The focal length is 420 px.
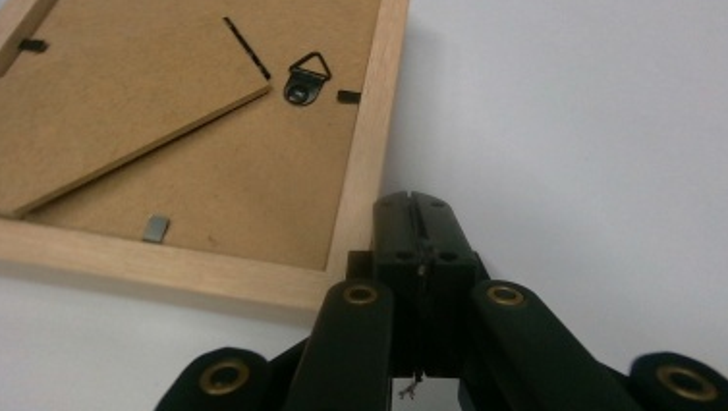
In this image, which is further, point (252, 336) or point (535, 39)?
point (535, 39)

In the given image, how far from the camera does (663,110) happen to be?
157 mm

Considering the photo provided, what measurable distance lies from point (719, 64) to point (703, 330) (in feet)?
0.377

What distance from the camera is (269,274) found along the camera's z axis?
8.5 cm

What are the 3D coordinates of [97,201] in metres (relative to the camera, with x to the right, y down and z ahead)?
(-0.057, -0.001, 0.090)

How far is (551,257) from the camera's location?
0.421 feet

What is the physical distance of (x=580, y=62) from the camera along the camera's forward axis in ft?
0.545

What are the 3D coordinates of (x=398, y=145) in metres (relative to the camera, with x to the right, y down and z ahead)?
(0.012, -0.021, 0.145)

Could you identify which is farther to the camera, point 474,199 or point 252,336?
point 474,199

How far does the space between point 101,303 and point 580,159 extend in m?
0.158

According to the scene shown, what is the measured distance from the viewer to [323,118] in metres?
0.103

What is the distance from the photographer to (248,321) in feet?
0.382

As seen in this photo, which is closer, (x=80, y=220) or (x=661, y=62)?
(x=80, y=220)

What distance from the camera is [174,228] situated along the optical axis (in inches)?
3.51

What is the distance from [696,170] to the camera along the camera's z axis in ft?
0.475

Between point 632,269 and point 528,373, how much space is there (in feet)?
0.318

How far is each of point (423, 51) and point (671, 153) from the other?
0.097 metres

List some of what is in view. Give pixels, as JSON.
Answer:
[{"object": "small hanger", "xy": [306, 78]}]
